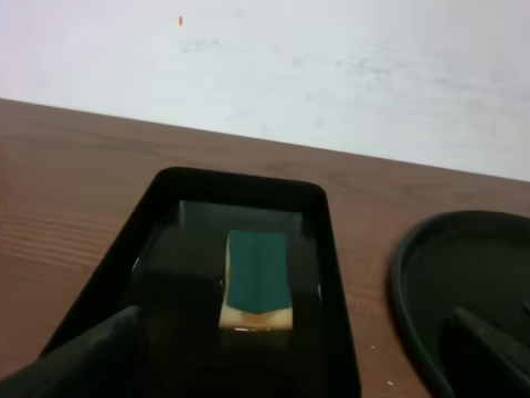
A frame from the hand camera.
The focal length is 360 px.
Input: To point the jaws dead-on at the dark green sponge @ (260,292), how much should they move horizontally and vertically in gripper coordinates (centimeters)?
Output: Shift 3 centimeters left and 12 centimeters down.
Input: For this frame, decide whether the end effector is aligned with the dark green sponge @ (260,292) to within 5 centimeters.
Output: nope
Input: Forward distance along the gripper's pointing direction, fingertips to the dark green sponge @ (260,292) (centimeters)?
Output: It's 15 centimeters.
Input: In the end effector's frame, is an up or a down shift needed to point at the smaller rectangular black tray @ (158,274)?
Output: Move down.
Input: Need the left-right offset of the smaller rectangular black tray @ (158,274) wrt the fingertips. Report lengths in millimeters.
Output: Looks like 120 millimeters left.
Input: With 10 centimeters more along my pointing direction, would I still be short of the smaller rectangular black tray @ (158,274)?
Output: yep
